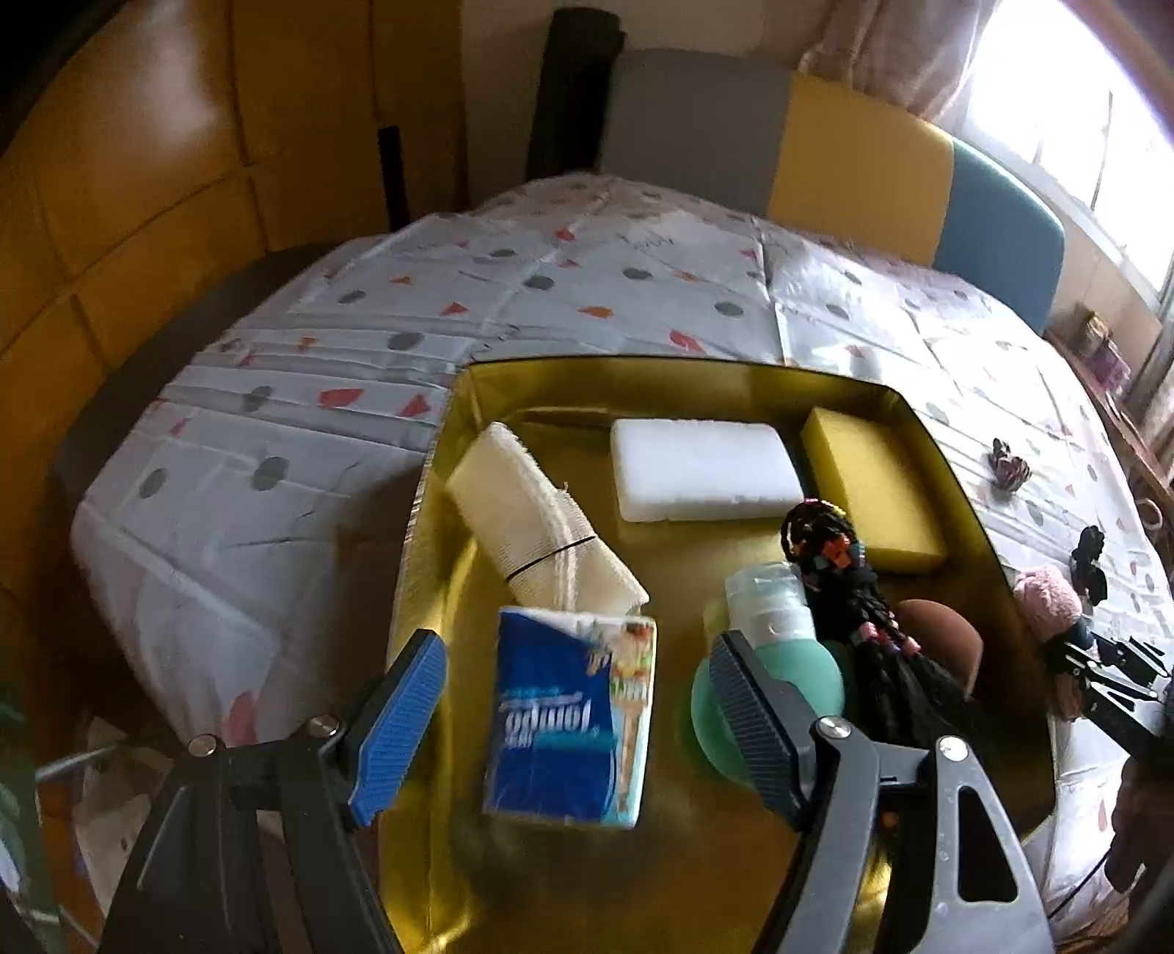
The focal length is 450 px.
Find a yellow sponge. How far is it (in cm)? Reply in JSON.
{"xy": [869, 487], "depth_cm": 20.6}
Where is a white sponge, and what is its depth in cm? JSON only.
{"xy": [704, 470], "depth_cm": 21.8}
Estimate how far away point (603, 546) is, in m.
0.189
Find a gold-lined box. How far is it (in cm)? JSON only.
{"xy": [946, 470], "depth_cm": 19.5}
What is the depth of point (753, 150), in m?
0.636
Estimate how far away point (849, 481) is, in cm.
20.7
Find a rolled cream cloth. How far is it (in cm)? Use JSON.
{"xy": [543, 531], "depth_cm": 19.1}
